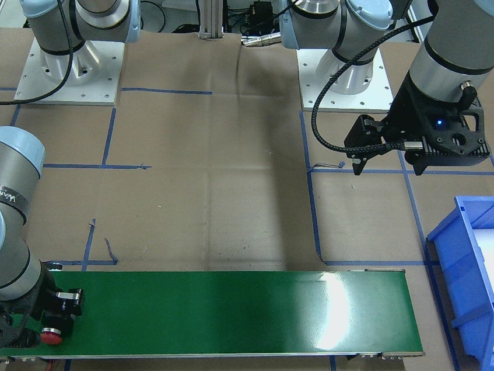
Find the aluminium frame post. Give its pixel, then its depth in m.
(212, 0), 1.090 m
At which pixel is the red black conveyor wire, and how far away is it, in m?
(50, 363), 0.733 m
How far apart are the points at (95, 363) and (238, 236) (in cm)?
37.1
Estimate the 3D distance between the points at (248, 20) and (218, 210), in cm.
170.7
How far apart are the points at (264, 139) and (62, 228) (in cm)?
51.8
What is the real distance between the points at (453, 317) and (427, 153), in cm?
53.7
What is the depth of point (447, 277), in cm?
85.3
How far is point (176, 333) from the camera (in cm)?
71.4
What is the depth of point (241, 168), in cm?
98.2
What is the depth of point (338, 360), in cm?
76.9
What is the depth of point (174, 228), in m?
0.891
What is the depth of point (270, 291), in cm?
76.3
